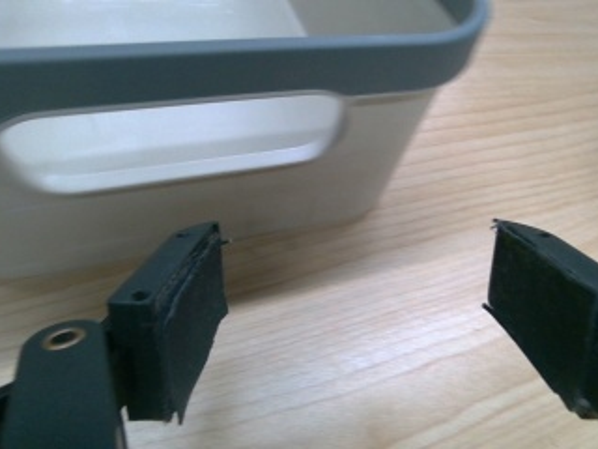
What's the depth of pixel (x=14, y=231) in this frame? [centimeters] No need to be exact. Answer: Approximately 12 cm.
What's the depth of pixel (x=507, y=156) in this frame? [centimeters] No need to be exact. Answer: Approximately 22 cm.
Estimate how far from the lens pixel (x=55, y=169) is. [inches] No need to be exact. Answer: Approximately 7 in.
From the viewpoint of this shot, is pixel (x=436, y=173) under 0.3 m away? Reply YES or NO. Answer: YES.
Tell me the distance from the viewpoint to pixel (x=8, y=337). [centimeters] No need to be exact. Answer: Approximately 13 cm.
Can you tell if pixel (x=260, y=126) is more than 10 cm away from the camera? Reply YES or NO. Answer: YES.
